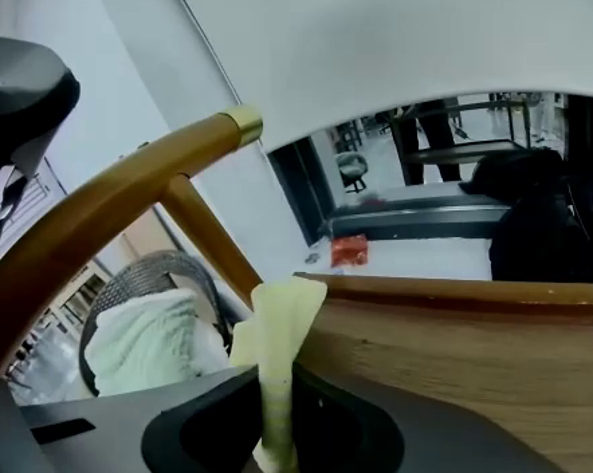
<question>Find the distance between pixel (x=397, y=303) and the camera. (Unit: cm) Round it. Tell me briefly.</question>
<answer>Looks like 11 cm.</answer>
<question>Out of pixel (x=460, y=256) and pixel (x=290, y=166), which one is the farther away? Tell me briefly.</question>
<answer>The more distant is pixel (x=290, y=166).</answer>
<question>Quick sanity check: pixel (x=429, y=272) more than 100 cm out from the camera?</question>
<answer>No.</answer>
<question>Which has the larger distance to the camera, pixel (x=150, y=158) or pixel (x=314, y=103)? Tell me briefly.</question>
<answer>Probably pixel (x=314, y=103).</answer>
